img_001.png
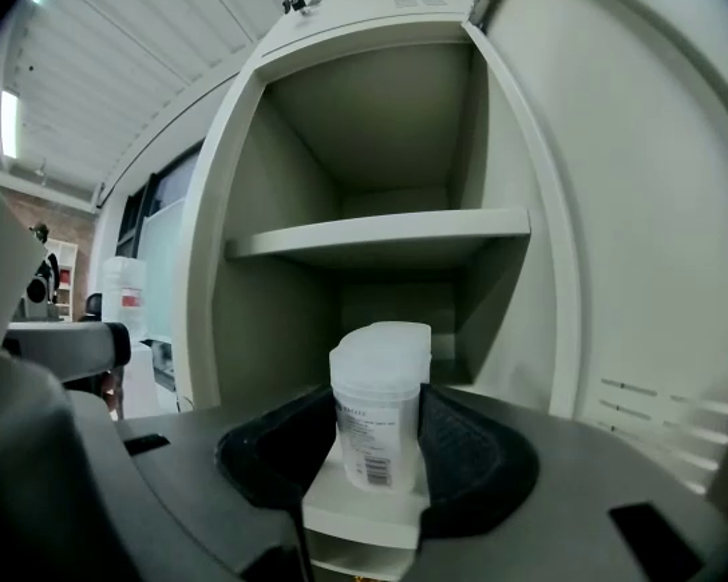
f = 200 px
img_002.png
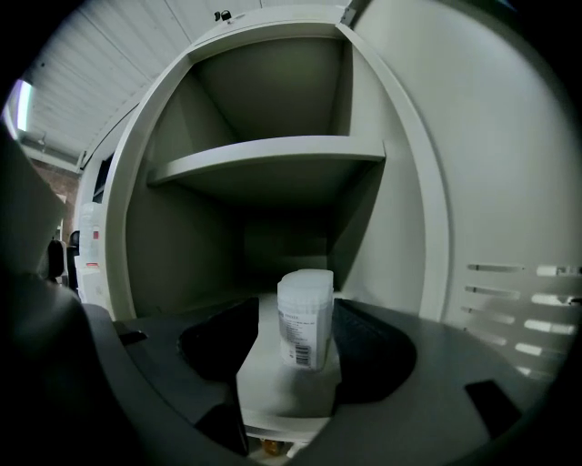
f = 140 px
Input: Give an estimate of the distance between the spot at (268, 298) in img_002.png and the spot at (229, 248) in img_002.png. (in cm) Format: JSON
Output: {"estimate_cm": 19.2}
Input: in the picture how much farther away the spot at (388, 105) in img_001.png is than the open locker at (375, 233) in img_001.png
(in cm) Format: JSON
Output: {"estimate_cm": 7.9}
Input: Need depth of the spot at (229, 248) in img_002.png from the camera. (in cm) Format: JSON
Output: {"estimate_cm": 37.0}
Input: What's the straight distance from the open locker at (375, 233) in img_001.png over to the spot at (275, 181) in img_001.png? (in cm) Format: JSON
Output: {"estimate_cm": 21.3}
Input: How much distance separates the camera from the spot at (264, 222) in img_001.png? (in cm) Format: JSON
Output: {"estimate_cm": 25.4}
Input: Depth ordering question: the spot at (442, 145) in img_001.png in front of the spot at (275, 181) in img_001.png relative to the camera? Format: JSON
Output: {"estimate": false}
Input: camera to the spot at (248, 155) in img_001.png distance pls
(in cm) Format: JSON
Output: {"estimate_cm": 20.9}
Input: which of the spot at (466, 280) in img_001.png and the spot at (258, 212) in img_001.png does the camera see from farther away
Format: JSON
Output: {"estimate": "spot at (466, 280) in img_001.png"}
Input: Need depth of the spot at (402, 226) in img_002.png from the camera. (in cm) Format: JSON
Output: {"estimate_cm": 10.0}
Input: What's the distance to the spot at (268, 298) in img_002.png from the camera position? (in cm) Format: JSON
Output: {"estimate_cm": 26.1}
